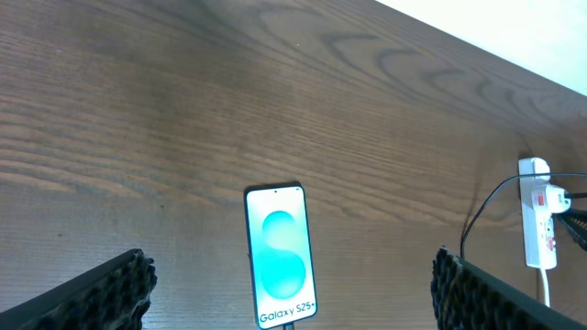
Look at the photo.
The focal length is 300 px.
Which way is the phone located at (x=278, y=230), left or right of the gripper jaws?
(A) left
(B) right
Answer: (A)
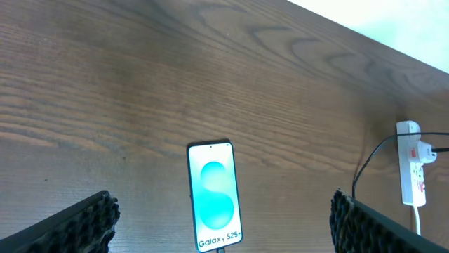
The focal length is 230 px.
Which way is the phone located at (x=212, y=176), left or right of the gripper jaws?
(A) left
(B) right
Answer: (A)
